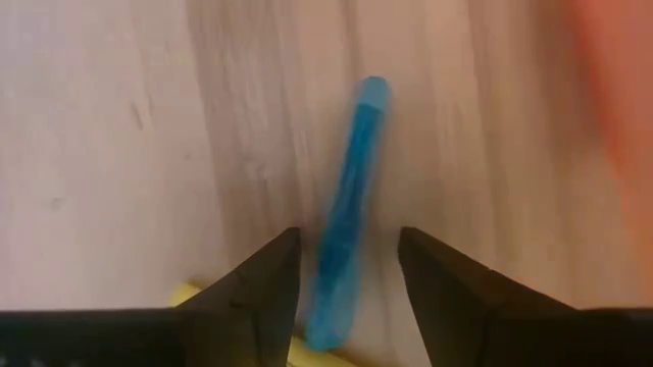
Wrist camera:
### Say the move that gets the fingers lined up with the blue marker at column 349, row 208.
0 cm to the left and 1 cm up

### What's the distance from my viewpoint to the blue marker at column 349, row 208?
11 cm

